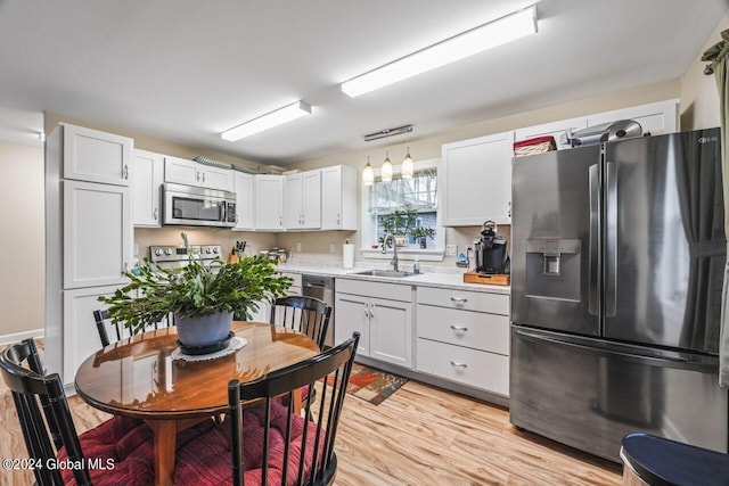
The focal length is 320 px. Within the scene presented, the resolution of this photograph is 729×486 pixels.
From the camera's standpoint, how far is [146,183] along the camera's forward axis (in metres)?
3.23

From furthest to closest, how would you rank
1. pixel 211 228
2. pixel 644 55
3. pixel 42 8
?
pixel 211 228
pixel 644 55
pixel 42 8

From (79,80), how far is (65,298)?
5.48 ft

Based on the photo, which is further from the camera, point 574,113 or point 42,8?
point 574,113

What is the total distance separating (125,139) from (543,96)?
142 inches

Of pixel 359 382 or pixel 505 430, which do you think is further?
pixel 359 382

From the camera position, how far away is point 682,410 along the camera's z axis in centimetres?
157

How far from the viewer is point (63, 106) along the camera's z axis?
9.02 feet

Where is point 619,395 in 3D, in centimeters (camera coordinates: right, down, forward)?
(138, 83, 171)

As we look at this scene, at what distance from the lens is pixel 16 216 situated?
12.5ft

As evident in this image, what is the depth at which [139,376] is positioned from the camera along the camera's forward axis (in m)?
1.16

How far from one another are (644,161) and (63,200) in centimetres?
395

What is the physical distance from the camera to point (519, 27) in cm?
167

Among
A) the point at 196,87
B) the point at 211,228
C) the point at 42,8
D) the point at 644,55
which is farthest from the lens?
the point at 211,228

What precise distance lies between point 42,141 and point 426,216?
458 centimetres

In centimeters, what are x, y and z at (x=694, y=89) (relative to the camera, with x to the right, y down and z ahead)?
(214, -100, 205)

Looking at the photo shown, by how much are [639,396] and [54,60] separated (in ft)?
13.2

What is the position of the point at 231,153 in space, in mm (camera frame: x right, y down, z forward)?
(-1765, -1197, 4199)

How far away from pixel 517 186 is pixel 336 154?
265cm

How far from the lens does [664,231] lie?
161 cm

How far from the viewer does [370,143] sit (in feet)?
12.3

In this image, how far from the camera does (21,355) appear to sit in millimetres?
1087
